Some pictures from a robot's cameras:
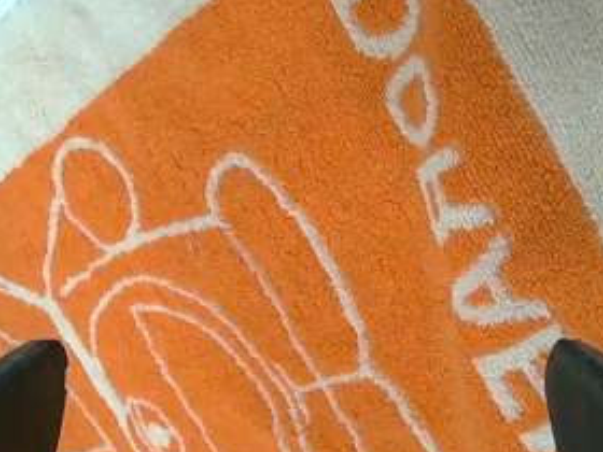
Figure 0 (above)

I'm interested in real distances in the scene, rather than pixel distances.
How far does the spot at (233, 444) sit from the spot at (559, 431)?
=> around 0.211 meters
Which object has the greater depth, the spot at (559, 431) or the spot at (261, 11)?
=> the spot at (261, 11)
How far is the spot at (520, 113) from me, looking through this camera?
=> around 0.211 meters
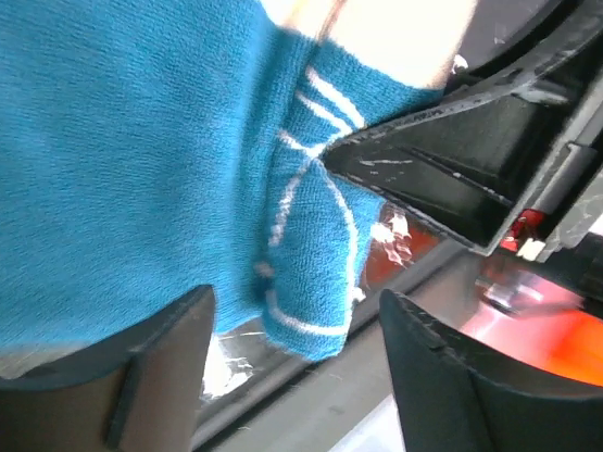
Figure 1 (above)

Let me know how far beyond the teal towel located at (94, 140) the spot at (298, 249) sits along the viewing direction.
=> around 0.043 meters
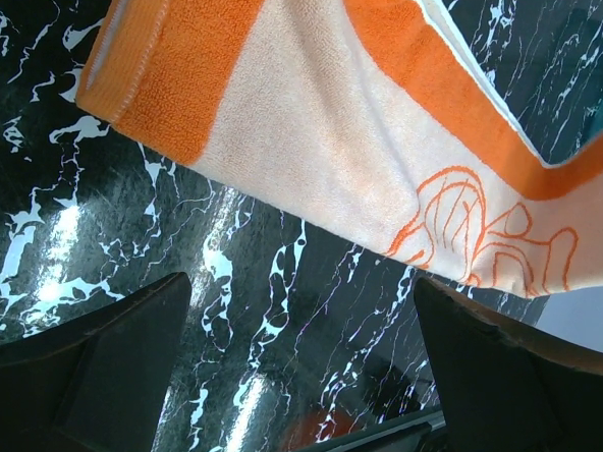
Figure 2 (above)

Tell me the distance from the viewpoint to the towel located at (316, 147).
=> around 0.231 meters
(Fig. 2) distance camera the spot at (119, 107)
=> around 0.165 meters
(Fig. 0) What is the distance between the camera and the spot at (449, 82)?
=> around 0.219 meters
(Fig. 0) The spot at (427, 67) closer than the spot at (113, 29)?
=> yes
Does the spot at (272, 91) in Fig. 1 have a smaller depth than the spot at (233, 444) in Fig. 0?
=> yes
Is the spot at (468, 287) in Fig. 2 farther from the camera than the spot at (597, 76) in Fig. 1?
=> yes
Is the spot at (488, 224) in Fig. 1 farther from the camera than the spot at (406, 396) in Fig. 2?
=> no
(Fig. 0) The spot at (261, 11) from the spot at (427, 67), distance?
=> around 0.054 meters
